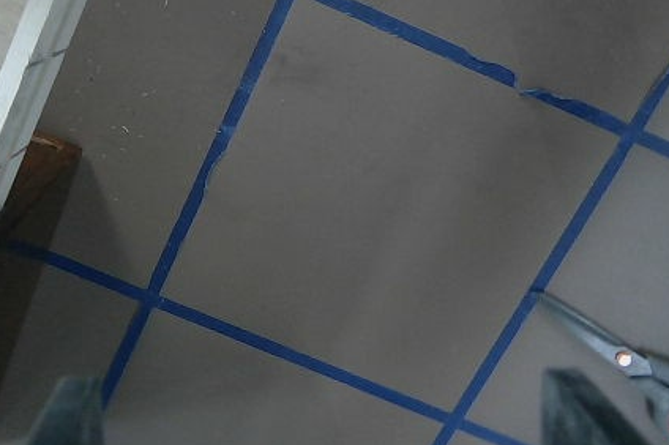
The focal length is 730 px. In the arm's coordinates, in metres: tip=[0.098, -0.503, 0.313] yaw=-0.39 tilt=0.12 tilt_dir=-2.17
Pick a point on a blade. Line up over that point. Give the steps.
Blade: pixel (579, 325)
Spot straight below the gripper: (295, 111)
Error right in the image ~ 0.192 m
Error up in the image ~ -0.155 m
Image right, in the arm's axes = (cos(yaw), sin(yaw)) = (cos(-0.39), sin(-0.39)) = (0.925, -0.380)
Image up, in the arm's axes = (-sin(yaw), cos(yaw)) = (0.380, 0.925)
Move = error right * image right + error up * image up = 0.192 * (0.925, -0.380) + (-0.155) * (0.380, 0.925) = (0.119, -0.216) m
New position = tip + move = (0.098, -0.503) + (0.119, -0.216) = (0.217, -0.719) m
Length of the move = sqrt(0.119**2 + (-0.216)**2) = 0.247 m
Lined up to begin with (within 0.02 m)? 0.247 >= 0.02, so no
